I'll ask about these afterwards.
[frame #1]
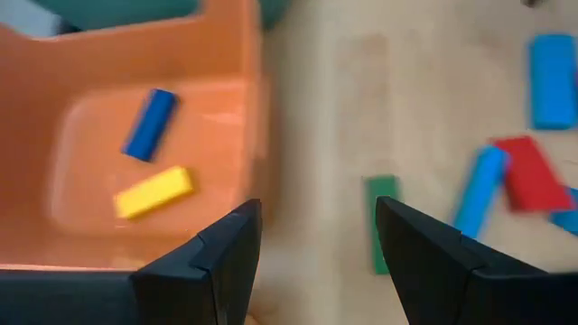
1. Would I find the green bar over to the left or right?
right
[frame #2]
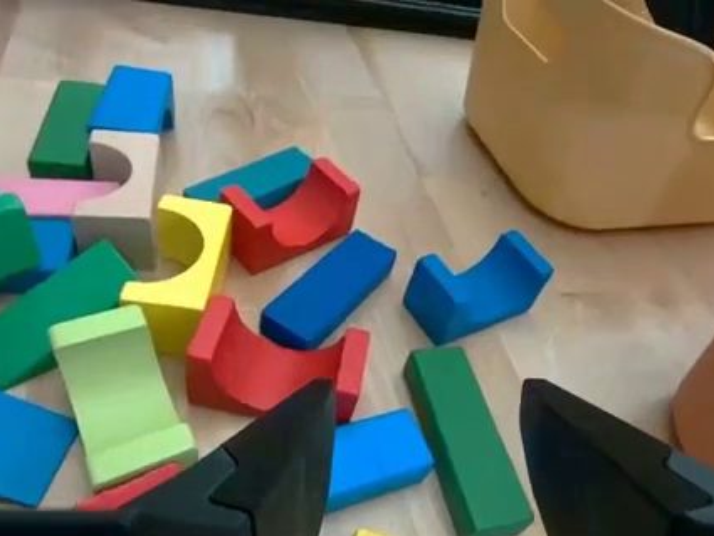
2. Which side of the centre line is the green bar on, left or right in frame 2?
right
